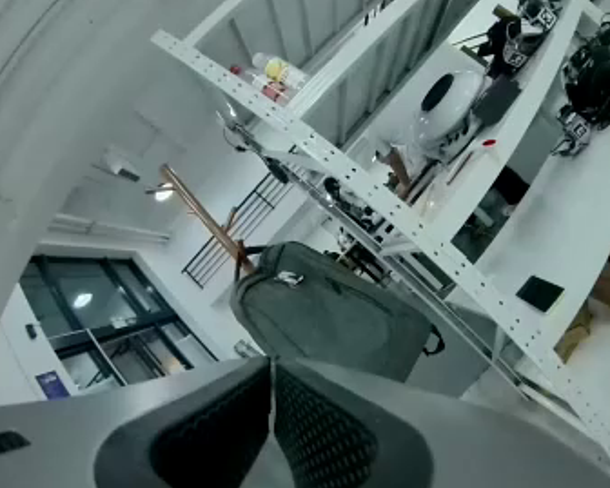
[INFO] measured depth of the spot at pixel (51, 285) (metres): 3.15
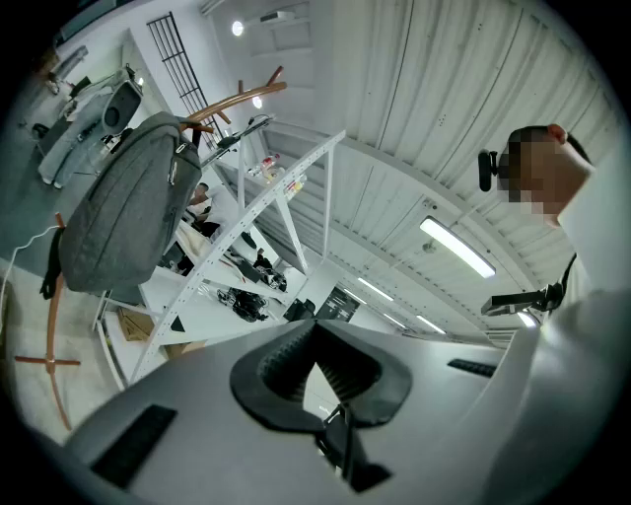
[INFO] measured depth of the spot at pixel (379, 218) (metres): 2.46
